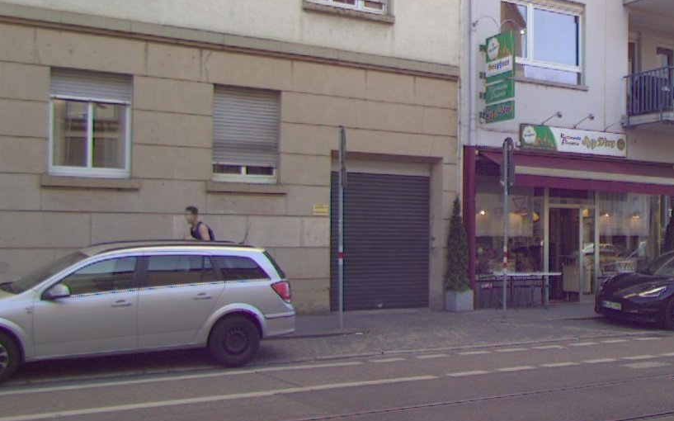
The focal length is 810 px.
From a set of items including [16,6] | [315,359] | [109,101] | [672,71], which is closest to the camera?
[315,359]

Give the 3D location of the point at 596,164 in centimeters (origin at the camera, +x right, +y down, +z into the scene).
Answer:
(575, -99, 1739)

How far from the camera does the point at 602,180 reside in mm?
16927

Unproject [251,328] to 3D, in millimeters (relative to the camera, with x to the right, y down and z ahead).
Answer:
(-1061, 1467, 10884)

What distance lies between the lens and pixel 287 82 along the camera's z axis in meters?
15.1

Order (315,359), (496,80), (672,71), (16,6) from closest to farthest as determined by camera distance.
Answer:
(315,359) < (16,6) < (496,80) < (672,71)

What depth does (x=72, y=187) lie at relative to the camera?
13802 mm

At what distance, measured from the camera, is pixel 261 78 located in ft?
49.1

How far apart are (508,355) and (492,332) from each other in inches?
113

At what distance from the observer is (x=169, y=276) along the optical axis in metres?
10.5

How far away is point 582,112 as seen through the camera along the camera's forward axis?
58.4 feet

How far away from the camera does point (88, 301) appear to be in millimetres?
10066

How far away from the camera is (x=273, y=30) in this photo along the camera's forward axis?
15.1 meters

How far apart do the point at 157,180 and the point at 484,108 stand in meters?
6.53

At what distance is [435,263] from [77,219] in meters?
6.55

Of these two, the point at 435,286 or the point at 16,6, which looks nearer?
the point at 16,6

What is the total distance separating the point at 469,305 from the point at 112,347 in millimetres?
7624

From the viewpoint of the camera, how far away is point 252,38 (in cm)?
1479

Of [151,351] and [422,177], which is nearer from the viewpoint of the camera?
[151,351]

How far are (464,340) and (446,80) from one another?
6156mm

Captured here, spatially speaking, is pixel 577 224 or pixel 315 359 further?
pixel 577 224

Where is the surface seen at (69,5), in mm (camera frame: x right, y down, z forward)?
(-4079, -3091, 13831)

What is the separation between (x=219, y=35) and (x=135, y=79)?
1549 mm
